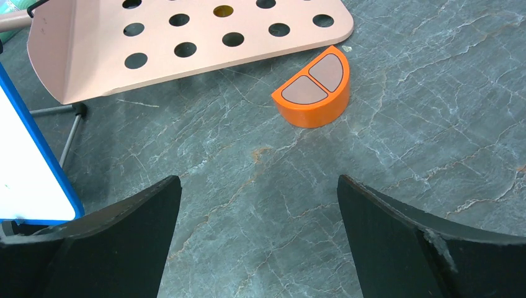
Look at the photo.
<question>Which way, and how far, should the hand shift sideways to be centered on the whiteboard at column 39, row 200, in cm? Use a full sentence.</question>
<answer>To be in line with the whiteboard, the fingertips should slide 19.1 cm left.</answer>
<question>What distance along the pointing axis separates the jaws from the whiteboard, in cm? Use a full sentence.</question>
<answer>Measured along the approach axis, the fingertips are short of the whiteboard by 3.0 cm.</answer>
